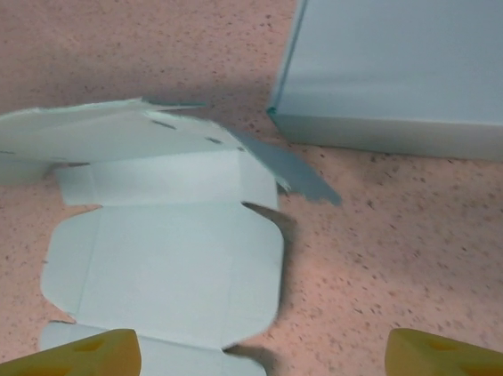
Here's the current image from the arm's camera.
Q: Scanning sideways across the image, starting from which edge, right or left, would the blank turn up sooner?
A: left
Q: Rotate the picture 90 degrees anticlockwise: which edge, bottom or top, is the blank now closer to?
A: bottom
